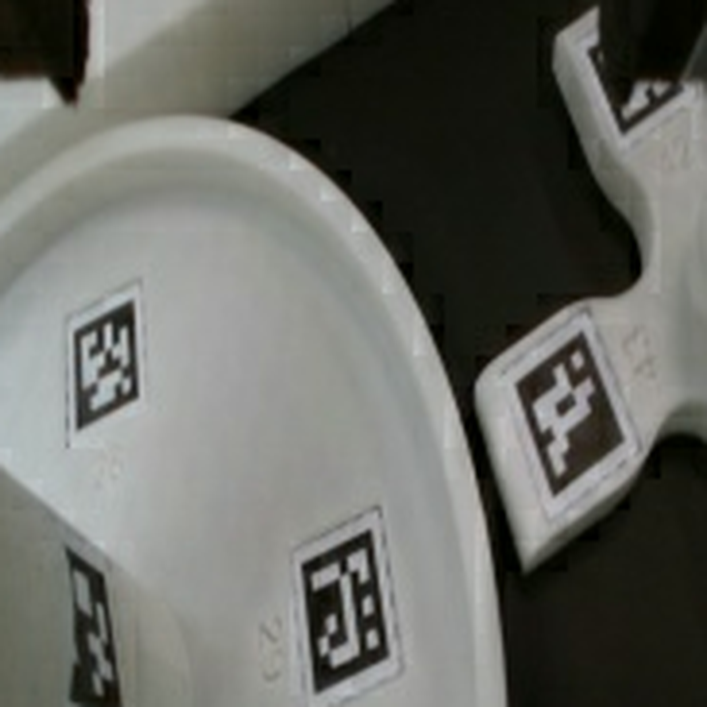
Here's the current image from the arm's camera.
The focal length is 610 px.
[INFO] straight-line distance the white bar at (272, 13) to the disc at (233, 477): 8.7 cm
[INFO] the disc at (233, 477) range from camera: 17.7 cm
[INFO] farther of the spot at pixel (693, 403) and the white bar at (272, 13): the white bar at (272, 13)
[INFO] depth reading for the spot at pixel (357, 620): 16.0 cm
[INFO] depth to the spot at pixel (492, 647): 14.0 cm
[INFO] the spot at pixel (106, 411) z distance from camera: 19.0 cm
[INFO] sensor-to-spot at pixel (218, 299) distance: 19.2 cm
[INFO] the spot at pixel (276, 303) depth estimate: 18.8 cm
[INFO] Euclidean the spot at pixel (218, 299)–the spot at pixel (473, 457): 8.3 cm
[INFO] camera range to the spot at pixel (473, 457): 16.9 cm
